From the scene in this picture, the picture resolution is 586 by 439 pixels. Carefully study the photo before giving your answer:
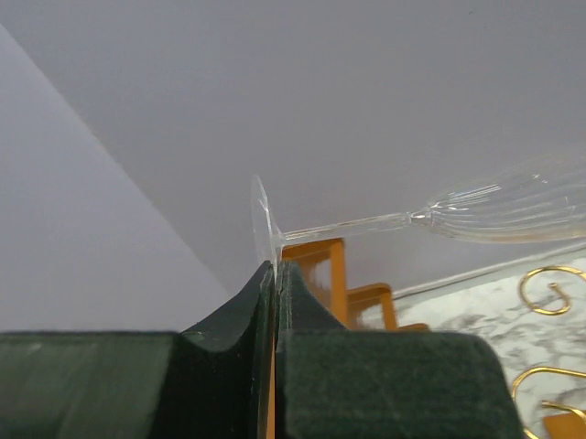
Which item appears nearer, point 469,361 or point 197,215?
point 469,361

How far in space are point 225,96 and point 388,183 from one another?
1.017ft

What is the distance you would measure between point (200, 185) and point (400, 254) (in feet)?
1.365

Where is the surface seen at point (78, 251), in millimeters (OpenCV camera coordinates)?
(-279, 35, 455)

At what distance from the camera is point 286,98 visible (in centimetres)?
54.2

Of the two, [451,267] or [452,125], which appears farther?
[451,267]

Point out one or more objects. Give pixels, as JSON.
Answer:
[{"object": "clear wine glass", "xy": [504, 212]}]

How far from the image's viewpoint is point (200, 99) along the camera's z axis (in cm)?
54.0

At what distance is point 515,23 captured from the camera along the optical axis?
48.3 centimetres

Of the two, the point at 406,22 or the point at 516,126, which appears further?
the point at 516,126

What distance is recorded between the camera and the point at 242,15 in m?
0.474

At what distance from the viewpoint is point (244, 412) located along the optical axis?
0.204 feet

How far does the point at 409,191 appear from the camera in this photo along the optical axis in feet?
2.115

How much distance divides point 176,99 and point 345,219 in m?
0.358

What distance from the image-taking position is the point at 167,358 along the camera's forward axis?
33 mm

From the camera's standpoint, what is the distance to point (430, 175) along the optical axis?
624 millimetres

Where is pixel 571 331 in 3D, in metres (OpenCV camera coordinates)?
(0.460, 0.179, 0.592)

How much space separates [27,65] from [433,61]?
573mm
